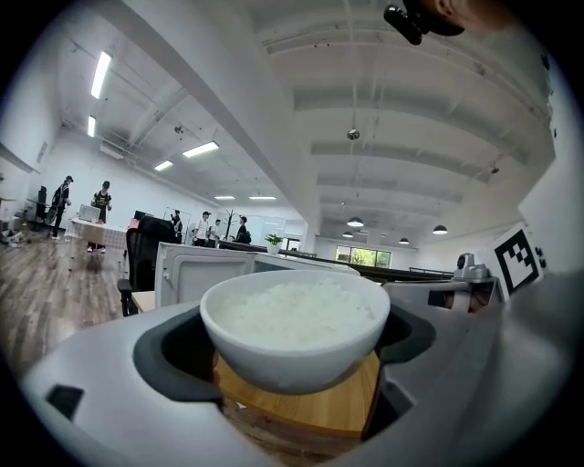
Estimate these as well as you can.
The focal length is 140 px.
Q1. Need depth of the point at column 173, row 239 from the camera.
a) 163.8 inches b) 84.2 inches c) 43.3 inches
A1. c)

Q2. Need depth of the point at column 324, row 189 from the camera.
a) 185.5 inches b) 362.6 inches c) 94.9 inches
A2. a)

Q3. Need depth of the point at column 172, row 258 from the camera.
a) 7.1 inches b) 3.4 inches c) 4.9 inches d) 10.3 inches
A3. d)

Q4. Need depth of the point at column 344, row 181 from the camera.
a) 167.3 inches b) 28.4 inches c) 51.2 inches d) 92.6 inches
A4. a)

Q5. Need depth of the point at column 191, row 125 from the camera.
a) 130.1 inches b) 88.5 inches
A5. b)

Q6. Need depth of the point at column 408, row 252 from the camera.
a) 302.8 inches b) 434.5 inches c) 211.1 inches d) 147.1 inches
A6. c)

